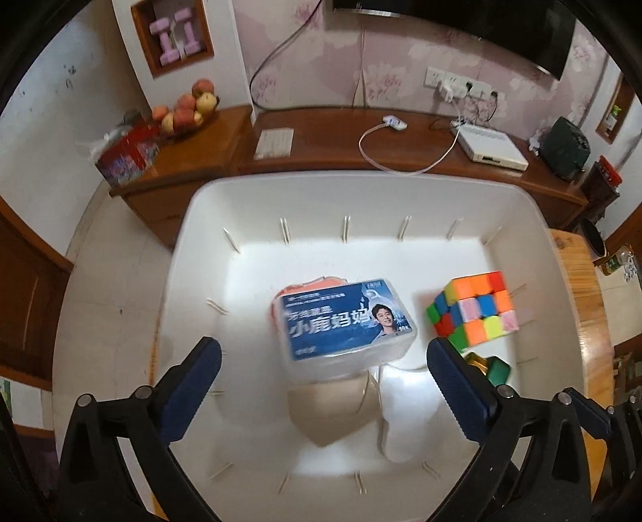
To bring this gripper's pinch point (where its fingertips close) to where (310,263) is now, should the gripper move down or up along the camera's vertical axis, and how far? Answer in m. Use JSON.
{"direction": "up", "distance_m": 0.040}

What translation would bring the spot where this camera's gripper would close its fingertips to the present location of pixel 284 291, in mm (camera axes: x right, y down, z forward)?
(-32, -15, 86)

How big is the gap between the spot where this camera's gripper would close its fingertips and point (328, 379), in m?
0.043

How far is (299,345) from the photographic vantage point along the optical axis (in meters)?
0.142

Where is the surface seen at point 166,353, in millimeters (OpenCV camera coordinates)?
(-97, 53, 126)

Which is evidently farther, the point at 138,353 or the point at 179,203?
the point at 138,353

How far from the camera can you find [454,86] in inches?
28.66

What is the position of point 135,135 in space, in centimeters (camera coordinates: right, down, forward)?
(-57.8, -41.2, 51.9)

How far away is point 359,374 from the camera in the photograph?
5.90 inches

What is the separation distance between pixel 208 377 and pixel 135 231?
1.489 metres

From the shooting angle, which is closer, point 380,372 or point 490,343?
point 380,372

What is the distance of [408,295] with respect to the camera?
0.226 meters

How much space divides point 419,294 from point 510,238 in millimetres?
124

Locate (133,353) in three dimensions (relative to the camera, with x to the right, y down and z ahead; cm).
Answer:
(-84.3, 38.4, 82.3)

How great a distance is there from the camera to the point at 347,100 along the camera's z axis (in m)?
0.887

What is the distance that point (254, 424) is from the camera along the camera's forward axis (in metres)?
0.175

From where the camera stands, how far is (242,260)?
9.68 inches

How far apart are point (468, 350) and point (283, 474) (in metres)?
0.202

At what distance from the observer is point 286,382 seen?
7.60 inches

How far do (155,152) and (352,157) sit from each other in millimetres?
678

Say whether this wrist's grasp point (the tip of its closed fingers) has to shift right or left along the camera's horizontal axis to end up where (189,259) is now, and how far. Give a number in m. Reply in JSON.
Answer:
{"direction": "left", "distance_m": 0.097}

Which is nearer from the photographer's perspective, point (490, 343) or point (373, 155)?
point (490, 343)

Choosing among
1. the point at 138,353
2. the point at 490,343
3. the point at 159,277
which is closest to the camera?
the point at 490,343

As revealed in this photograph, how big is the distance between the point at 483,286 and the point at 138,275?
1.349 meters

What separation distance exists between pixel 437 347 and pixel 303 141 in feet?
2.803

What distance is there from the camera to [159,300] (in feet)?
3.074

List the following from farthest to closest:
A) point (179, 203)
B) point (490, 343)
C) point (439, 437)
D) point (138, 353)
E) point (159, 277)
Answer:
point (159, 277)
point (138, 353)
point (179, 203)
point (490, 343)
point (439, 437)
